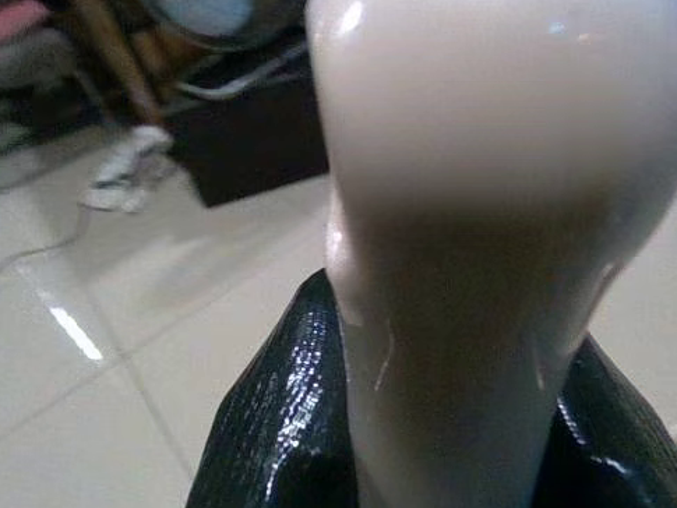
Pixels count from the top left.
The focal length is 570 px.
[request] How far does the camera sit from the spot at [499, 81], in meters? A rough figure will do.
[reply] 0.05 m
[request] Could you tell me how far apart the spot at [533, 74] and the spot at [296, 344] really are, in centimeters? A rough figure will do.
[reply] 4 cm
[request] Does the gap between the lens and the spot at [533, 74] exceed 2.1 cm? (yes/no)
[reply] yes
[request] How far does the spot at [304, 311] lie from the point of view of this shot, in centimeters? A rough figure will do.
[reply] 7 cm
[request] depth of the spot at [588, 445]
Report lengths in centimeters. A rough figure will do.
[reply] 6 cm
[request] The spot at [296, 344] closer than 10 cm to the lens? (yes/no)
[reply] yes
